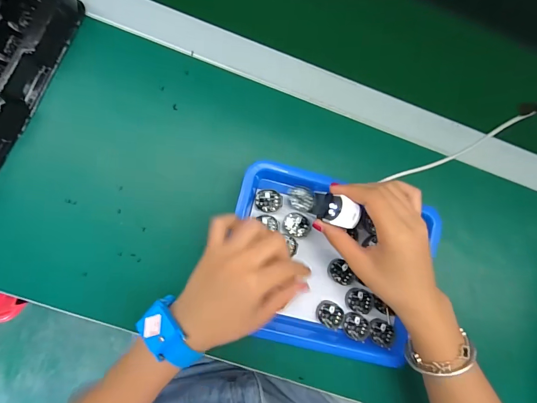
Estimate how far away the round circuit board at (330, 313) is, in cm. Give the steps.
Edges: (330, 301), (330, 328)
Actual size: about 2.9 cm
Size in the image = 328 - 301 = 27 px
Focal length: about 330 px
Distance = focal length * actual size / size in the image = 330 * 2.9 / 27 = 35.4 cm
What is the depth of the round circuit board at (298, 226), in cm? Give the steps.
Edges: (282, 225), (311, 225)
Actual size: about 3.1 cm
Size in the image = 311 - 282 = 29 px
Distance = focal length * actual size / size in the image = 330 * 3.1 / 29 = 35.3 cm
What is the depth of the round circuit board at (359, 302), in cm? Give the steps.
Edges: (344, 301), (374, 301)
Actual size: about 3.2 cm
Size in the image = 374 - 344 = 30 px
Distance = focal length * actual size / size in the image = 330 * 3.2 / 30 = 35.2 cm
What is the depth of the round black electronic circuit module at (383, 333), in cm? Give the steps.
Edges: (382, 319), (382, 347)
Actual size: about 3.0 cm
Size in the image = 347 - 319 = 28 px
Distance = focal length * actual size / size in the image = 330 * 3.0 / 28 = 35.4 cm
